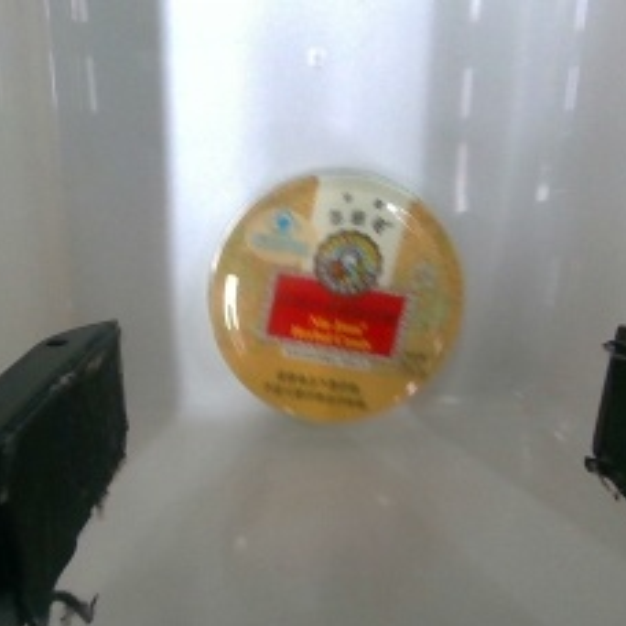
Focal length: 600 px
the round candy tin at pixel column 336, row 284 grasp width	8 centimeters
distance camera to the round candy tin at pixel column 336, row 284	18 centimeters
